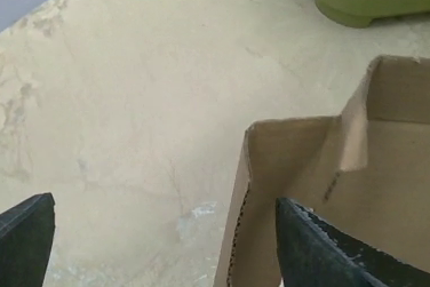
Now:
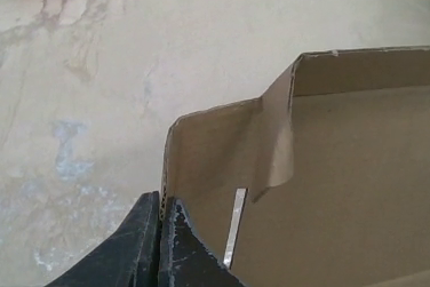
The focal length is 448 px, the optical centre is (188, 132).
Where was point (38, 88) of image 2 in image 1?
out of view
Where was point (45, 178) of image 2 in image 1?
hidden
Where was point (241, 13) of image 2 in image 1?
[140, 68]
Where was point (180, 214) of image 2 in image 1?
on the gripper
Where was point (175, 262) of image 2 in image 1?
on the gripper
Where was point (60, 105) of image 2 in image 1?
hidden
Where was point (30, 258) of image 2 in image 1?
out of view
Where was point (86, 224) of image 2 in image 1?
out of view
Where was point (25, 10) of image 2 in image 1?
out of view
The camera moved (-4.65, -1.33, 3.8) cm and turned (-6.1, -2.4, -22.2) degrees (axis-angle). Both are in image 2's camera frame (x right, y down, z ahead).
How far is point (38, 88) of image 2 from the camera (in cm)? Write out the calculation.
In image 1: out of view, so can't triangulate
Estimated depth: about 41.4 cm
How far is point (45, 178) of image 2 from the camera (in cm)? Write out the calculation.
In image 1: hidden, so can't triangulate
Estimated depth: about 37.8 cm
